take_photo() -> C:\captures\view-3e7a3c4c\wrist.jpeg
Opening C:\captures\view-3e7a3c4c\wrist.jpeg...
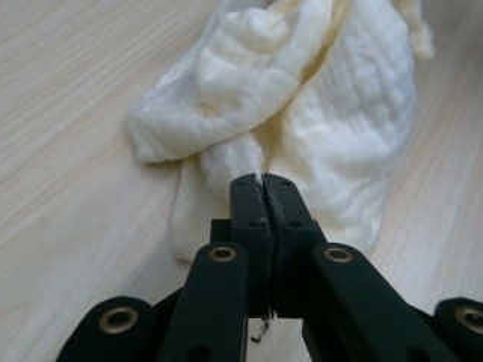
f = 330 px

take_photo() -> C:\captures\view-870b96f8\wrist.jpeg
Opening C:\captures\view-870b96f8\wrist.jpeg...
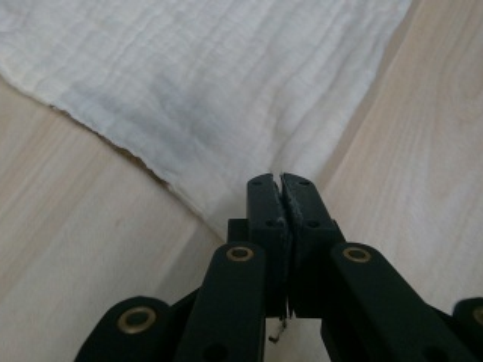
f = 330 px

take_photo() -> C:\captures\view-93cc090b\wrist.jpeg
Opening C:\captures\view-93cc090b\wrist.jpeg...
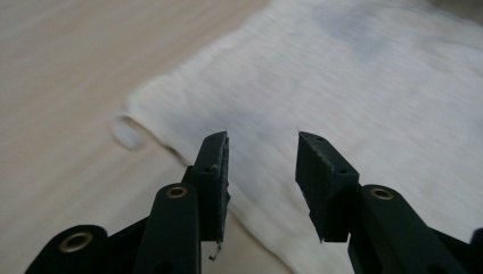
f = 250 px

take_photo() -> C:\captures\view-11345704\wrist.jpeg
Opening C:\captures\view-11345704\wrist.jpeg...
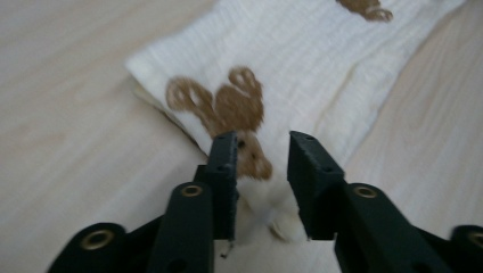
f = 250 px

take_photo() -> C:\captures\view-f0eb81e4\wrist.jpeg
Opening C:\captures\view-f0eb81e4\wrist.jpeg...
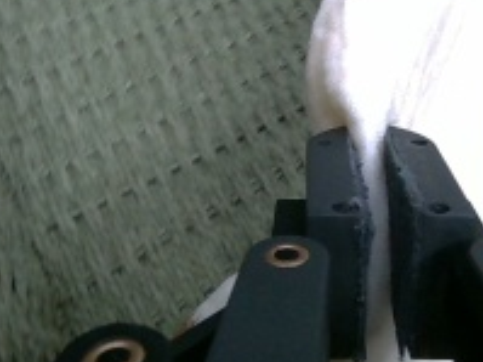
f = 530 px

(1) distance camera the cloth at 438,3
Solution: 0.105 meters
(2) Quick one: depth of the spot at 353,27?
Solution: 0.094 meters
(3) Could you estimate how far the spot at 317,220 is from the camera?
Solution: 0.077 meters
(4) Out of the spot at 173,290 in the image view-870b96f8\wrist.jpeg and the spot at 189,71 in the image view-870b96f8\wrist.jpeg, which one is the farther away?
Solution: the spot at 189,71 in the image view-870b96f8\wrist.jpeg
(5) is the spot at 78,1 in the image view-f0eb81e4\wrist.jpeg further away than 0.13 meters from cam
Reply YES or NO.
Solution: YES
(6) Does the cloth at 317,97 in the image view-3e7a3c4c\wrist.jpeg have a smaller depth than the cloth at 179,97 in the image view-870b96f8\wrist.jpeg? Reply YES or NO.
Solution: YES
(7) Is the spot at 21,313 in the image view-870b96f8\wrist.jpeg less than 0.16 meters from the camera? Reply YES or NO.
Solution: YES
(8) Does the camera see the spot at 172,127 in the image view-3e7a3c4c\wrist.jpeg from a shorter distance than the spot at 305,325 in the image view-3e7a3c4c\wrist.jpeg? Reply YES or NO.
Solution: NO
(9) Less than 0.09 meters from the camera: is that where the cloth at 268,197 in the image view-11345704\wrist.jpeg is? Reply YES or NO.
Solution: NO
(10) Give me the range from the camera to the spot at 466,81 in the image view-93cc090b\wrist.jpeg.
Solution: 0.202 meters
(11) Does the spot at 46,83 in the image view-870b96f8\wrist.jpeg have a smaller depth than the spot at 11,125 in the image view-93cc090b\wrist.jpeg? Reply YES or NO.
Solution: YES
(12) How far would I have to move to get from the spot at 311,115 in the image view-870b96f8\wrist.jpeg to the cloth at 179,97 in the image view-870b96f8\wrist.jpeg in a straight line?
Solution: 0.058 meters
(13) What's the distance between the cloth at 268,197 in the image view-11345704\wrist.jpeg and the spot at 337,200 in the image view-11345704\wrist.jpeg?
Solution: 0.068 meters
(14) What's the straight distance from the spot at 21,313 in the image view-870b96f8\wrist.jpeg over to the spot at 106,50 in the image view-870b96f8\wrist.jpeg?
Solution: 0.112 meters
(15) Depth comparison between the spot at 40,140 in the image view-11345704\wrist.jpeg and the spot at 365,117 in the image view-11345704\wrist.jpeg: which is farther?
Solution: the spot at 365,117 in the image view-11345704\wrist.jpeg
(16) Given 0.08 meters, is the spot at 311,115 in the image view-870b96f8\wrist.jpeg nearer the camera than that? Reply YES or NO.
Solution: NO
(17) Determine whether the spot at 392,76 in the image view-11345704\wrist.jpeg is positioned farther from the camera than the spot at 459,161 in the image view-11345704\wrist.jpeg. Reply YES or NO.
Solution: YES
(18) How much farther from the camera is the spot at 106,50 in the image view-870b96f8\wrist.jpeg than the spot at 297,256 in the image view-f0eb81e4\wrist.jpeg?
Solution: 0.076 meters
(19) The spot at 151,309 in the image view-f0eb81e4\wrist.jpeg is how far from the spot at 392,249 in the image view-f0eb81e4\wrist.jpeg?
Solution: 0.143 meters
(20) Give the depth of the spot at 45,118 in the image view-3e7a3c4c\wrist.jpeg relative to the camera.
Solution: 0.167 meters
